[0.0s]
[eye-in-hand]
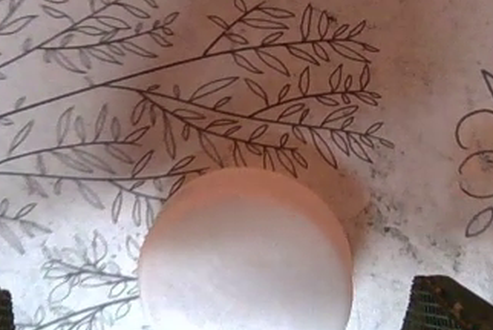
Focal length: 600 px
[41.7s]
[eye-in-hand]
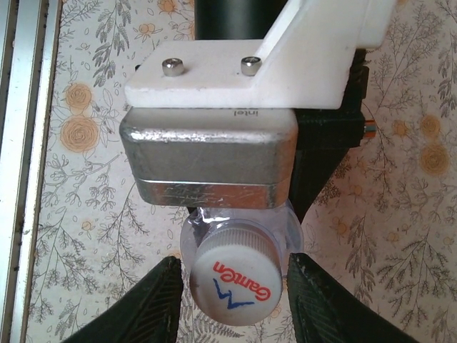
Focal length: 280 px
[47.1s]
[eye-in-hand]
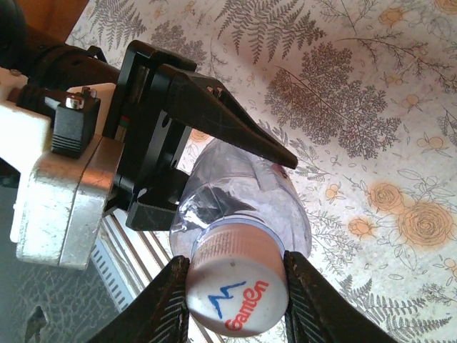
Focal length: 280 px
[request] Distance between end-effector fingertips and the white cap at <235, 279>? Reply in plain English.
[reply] Distance from the fingertips to the white cap at <235, 279>: 1.6 centimeters.
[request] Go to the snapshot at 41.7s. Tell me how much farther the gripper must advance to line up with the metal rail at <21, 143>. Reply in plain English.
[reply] The forward offset of the metal rail at <21, 143> from the gripper's fingertips along the gripper's axis is 19.5 centimeters.
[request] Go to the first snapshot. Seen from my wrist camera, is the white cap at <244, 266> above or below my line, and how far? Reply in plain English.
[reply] In the gripper frame, the vertical correction needed to align with the white cap at <244, 266> is 0.3 centimeters up.
